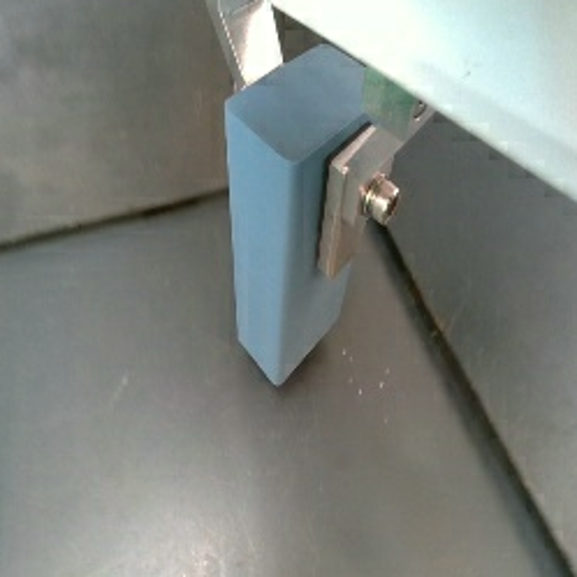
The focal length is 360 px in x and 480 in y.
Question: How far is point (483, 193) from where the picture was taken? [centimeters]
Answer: About 20.8 centimeters

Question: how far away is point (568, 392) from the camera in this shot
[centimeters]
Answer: About 16.7 centimeters

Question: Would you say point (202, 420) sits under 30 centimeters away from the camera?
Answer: Yes

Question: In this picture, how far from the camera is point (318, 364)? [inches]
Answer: About 8.0 inches

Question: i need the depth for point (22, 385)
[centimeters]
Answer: About 18.5 centimeters

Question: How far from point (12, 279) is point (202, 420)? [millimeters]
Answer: About 140 millimeters

